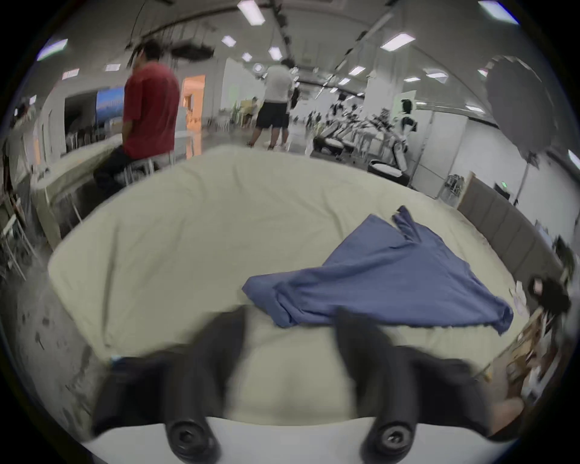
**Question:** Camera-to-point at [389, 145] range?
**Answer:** Around 2.29 m

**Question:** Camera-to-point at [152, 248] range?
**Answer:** Around 0.24 m

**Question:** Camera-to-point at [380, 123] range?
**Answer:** Around 1.97 m

